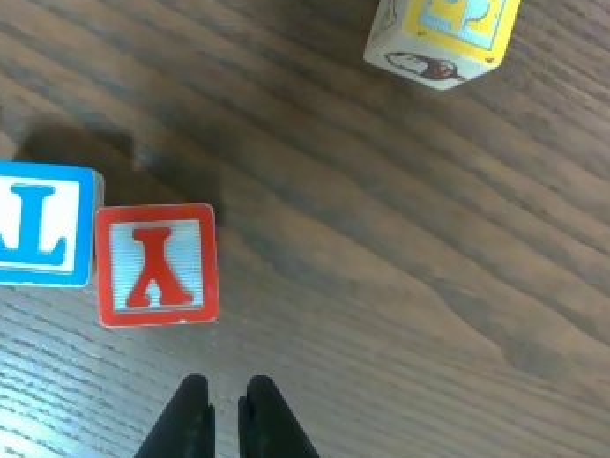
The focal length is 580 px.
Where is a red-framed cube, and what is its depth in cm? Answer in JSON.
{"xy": [157, 256], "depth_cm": 14.4}
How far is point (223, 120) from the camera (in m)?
0.18
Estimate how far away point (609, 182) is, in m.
0.19
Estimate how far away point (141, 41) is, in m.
0.17
